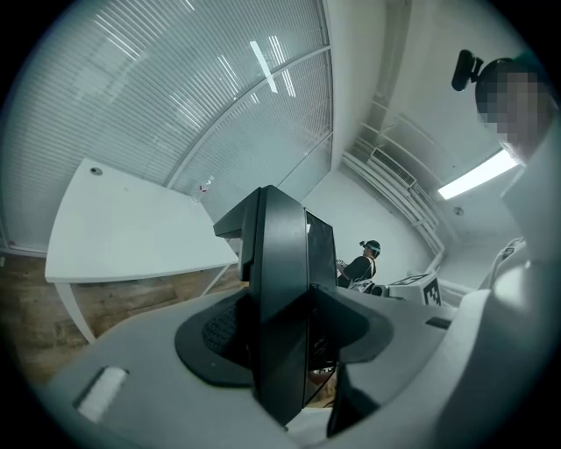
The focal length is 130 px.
Tell me how far it is between the spot at pixel (381, 223) and the spot at pixel (365, 236).
(1) 0.491 meters
(2) 0.938 meters
1
Which sits closer to the camera, the spot at pixel (290, 192) or the spot at pixel (266, 224), in this frame?
(1) the spot at pixel (266, 224)
(2) the spot at pixel (290, 192)
1
What's the depth of the spot at pixel (365, 236) in this frame?
(1) 1.724 meters
(2) 2.469 meters
2
